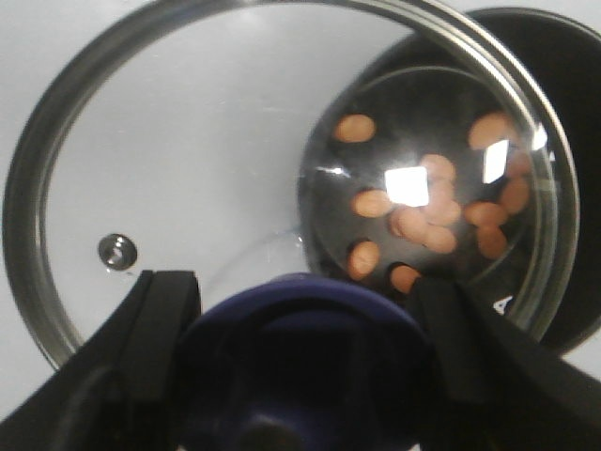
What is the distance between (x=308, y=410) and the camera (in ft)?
0.327

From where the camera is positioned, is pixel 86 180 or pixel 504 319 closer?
pixel 504 319

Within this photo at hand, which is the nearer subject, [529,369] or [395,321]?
[529,369]

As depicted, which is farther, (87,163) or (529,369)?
(87,163)

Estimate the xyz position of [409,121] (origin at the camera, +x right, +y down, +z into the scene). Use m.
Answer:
(0.062, -0.047, 0.262)

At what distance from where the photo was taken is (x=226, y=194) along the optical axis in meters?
0.280

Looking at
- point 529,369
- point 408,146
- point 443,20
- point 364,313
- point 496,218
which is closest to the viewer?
point 529,369

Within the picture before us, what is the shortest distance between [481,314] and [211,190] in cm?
20.7

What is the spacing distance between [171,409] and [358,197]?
0.204m

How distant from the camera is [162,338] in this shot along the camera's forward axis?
0.089m

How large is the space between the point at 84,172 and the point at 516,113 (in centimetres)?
22.9

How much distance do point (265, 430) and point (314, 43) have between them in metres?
0.228

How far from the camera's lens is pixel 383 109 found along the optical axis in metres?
0.257

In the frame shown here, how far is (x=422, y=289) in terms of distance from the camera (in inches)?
4.38

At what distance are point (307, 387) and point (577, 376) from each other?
0.051m

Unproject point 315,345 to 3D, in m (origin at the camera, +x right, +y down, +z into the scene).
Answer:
(0.003, 0.030, 0.097)

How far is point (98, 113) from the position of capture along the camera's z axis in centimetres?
26.7

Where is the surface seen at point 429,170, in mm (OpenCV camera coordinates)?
(77, -20, 275)

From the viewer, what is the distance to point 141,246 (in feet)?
0.908

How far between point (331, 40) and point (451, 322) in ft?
0.702

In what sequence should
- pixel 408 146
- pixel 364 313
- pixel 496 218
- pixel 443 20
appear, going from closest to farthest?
pixel 364 313 < pixel 443 20 < pixel 408 146 < pixel 496 218

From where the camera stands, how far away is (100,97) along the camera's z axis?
0.266 meters

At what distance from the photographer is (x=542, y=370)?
76 millimetres
